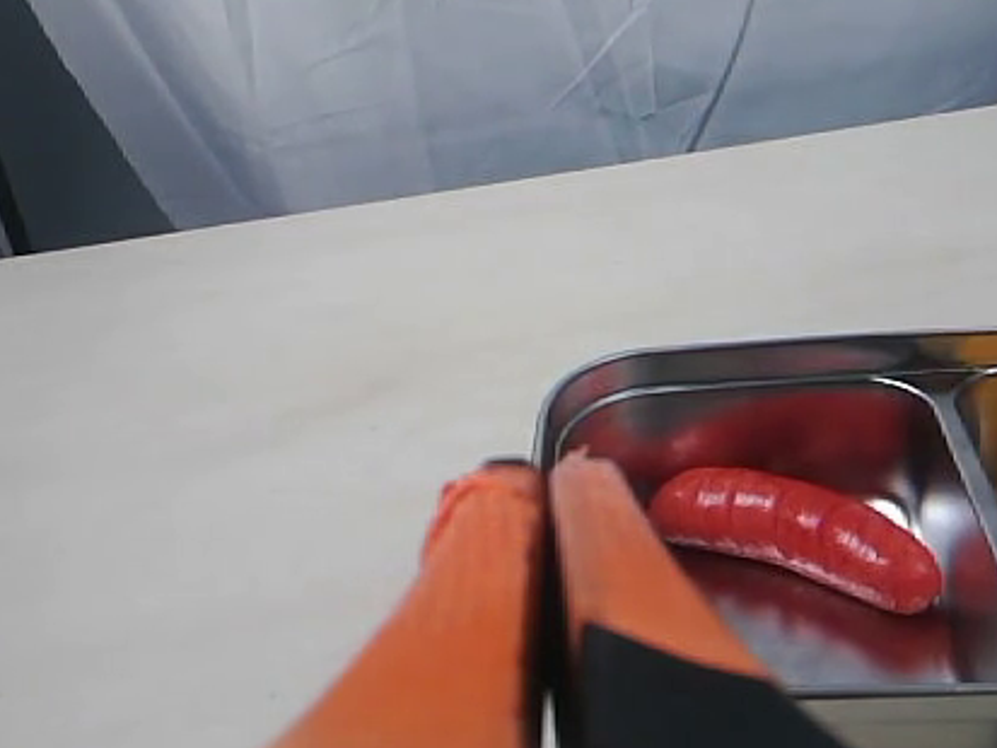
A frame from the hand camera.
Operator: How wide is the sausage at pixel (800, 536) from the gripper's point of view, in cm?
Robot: 2.9
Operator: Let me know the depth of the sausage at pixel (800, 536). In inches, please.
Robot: 15.1
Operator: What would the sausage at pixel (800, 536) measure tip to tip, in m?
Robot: 0.095
